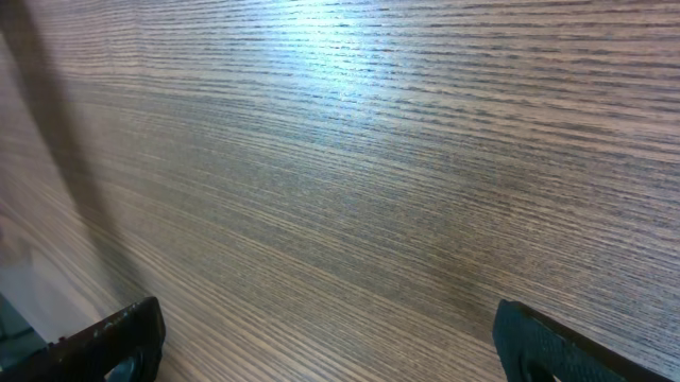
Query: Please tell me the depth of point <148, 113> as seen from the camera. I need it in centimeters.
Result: Around 23.8 cm.
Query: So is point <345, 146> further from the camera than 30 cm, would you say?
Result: Nope.
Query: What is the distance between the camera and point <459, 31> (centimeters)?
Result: Around 12.0 cm.
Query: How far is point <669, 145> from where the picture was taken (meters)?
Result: Around 0.097 m.
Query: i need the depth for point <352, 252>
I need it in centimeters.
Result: Around 16.6 cm.
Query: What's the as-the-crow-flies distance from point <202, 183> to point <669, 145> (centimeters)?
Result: Around 21.9 cm.
